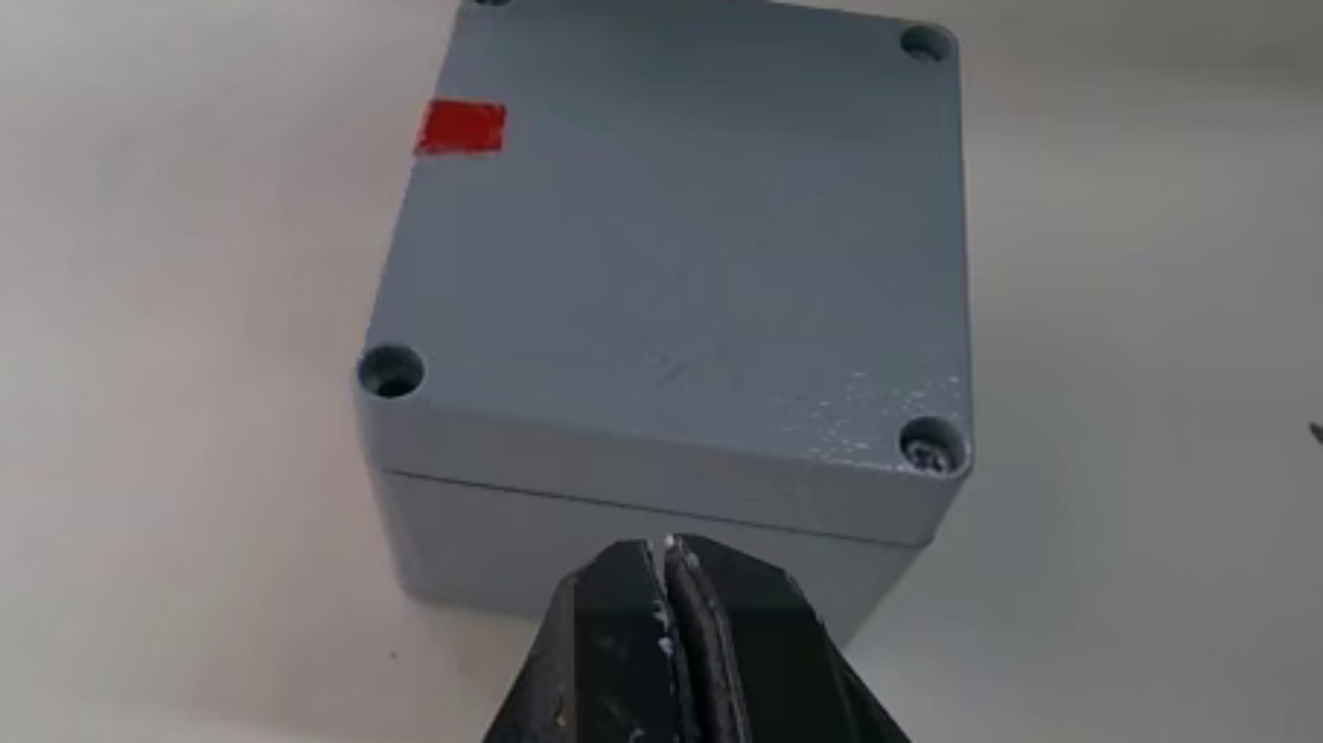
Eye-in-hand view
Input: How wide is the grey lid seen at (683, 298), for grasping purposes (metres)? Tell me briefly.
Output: roughly 0.067 m
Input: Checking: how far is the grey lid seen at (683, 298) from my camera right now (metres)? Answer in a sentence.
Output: It's roughly 0.133 m from the lens.
